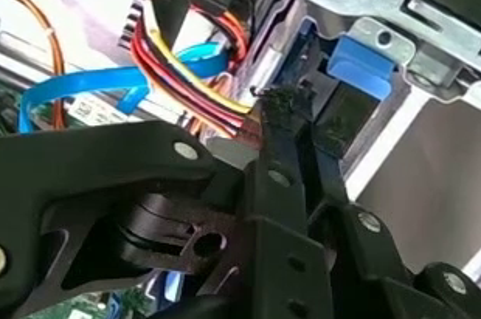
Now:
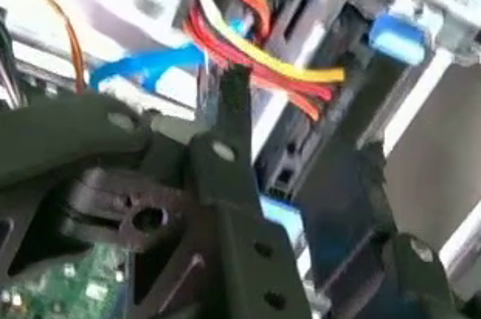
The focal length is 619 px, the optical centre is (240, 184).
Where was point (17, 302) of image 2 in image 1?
out of view
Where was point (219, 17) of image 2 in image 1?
[159, 32]
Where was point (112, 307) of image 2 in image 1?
out of view
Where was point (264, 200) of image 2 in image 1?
hidden
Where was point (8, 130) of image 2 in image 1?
on the gripper
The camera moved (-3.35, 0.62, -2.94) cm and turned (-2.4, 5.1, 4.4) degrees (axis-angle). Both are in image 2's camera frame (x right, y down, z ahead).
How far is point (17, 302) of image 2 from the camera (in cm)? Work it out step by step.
Match in image 1: out of view, so can't triangulate
Depth by eye ≈ 41.4 cm
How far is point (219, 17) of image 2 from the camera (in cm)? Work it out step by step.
Match in image 1: (159, 32)
Lens distortion: small
With the camera's turn undone = (159, 32) rotated by (2.4, -5.1, -4.4) degrees = (88, 10)
Disparity in x = 88 - 219 = -131 px
Pixels from centre = 88 - 240 = -152 px
Depth = (focal length · move right - pixels from centre · move ahead) / disparity = (619 · (-3.35) - (-152) · (-2.94)) / (-131) = (-2073.65 - 446.88) / (-131) = -2520.53 / (-131) = 19.2 cm
